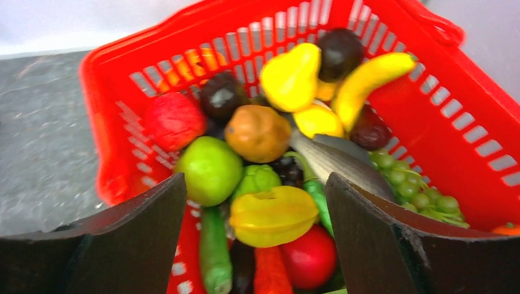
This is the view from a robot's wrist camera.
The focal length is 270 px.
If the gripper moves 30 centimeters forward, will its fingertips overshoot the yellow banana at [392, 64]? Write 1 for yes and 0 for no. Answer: 1
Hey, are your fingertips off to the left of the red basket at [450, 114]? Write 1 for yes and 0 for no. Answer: 1
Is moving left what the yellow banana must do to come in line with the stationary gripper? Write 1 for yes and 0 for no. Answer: 1
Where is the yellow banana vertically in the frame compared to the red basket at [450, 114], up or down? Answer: Up.
